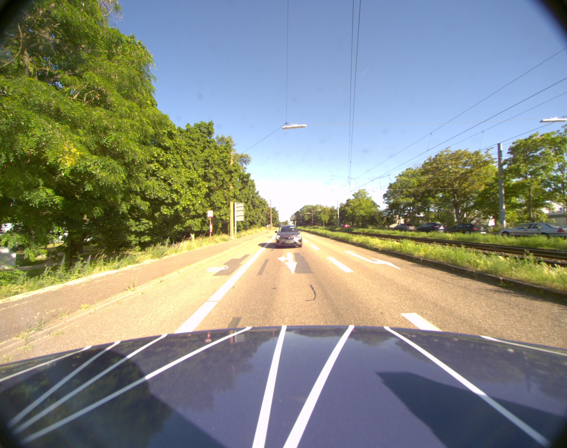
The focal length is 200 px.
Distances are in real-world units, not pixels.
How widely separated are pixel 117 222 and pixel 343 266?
9569 mm

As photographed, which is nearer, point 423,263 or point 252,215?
point 423,263

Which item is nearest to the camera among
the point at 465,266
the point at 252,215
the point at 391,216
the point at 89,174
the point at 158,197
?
the point at 89,174

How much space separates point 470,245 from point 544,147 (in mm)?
19931

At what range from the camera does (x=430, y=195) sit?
4097 cm

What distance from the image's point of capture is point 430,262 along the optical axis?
706 cm

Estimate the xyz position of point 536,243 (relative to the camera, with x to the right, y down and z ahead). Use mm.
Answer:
(13150, 885, 10403)

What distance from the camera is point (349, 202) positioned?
67594 mm

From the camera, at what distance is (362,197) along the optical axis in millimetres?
67182

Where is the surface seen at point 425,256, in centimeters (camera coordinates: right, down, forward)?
(544, 117, 769)

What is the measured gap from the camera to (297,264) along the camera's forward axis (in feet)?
27.4

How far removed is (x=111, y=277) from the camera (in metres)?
6.87

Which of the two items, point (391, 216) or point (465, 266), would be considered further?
point (391, 216)

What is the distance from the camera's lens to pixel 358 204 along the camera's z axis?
65182 millimetres

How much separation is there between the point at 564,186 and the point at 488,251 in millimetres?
22906

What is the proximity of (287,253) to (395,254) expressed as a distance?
555 cm

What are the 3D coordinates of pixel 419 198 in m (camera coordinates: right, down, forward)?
(36.61, -7.59, 53.88)

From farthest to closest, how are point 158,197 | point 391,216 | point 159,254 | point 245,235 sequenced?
point 391,216, point 245,235, point 159,254, point 158,197

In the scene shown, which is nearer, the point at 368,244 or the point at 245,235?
the point at 368,244

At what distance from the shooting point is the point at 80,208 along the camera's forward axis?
700 cm

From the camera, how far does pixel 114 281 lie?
633cm

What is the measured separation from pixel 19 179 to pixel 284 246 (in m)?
12.7

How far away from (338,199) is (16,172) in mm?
77100
